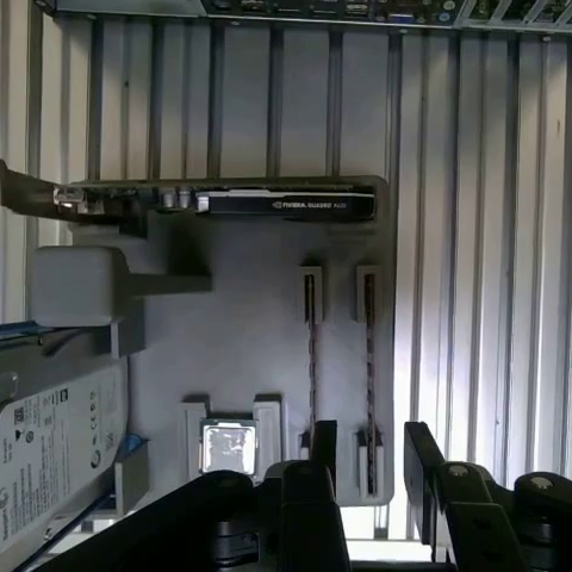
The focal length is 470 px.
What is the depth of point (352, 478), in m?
0.306
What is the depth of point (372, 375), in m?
0.301
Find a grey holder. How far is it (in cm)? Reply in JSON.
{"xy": [255, 321], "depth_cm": 30.3}
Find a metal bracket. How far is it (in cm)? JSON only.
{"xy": [7, 188], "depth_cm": 18.9}
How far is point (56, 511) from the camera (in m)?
0.227
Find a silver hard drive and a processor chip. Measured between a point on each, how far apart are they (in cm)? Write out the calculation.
Silver hard drive: pixel (41, 442), depth ≈ 21.5 cm
Processor chip: pixel (229, 447), depth ≈ 29.5 cm
Difference across the image ≈ 7.4 cm
Depth difference = 29.5 - 21.5 = 8.0 cm
Total distance = √(difference across the image² + depth difference²) = √(7.4² + 8.0²) = 10.9 cm
